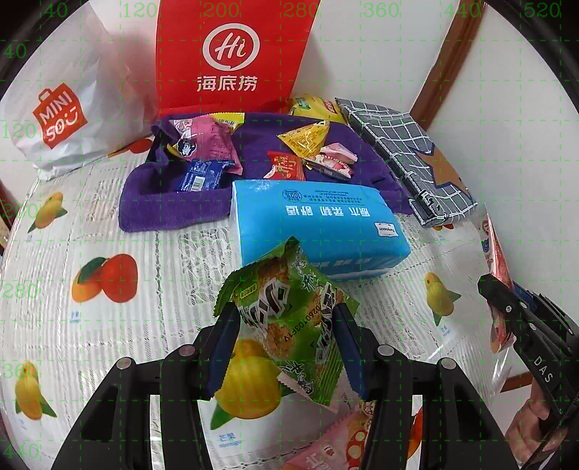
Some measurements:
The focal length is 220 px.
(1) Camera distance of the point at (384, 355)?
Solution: 6.8 cm
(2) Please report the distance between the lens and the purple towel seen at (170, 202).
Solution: 18.2 cm
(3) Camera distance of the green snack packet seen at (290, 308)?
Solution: 9.2 cm
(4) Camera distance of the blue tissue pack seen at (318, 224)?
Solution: 16.7 cm
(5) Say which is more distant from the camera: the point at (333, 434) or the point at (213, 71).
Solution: the point at (213, 71)
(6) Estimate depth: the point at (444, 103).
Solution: 41.8 cm
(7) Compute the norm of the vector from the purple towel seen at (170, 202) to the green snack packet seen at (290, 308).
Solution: 15.6 cm
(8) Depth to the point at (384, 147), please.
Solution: 31.7 cm
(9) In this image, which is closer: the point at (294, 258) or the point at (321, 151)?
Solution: the point at (294, 258)
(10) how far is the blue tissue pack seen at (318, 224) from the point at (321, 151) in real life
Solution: 17.6 cm
